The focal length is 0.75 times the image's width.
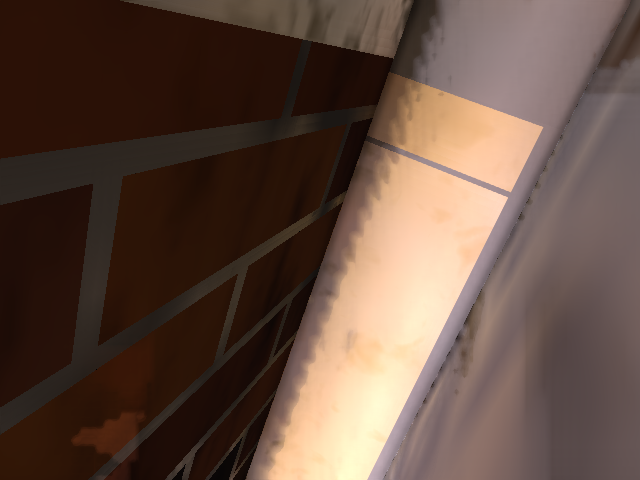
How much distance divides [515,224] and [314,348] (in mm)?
197

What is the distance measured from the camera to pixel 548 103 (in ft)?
1.008

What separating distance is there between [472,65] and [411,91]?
0.042 metres

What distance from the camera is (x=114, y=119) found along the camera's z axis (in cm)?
11.6

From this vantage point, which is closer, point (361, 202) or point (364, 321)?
point (361, 202)

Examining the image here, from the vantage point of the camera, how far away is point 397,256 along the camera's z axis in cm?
37.3

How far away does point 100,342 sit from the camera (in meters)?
0.150

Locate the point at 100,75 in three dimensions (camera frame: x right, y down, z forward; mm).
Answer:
(-48, -36, 106)

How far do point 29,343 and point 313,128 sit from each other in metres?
0.164

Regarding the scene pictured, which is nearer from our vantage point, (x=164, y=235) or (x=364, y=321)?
(x=164, y=235)

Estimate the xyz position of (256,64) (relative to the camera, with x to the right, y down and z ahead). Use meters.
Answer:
(-0.022, -0.060, 0.166)

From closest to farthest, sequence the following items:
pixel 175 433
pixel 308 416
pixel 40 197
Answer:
1. pixel 40 197
2. pixel 175 433
3. pixel 308 416

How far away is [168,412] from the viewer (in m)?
0.227

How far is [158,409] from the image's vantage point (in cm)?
21.5

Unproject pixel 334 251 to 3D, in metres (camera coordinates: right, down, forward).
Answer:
(0.012, 0.009, 0.391)

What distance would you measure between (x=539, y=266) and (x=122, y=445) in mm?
184

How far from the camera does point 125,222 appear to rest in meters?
0.136

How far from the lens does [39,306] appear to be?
0.391 feet

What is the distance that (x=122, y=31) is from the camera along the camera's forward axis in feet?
0.350

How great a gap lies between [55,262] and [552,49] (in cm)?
30.0

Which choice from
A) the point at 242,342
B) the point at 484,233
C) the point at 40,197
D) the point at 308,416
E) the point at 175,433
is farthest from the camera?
the point at 308,416

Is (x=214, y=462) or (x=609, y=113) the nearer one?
(x=609, y=113)

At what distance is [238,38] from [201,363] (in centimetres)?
15.6
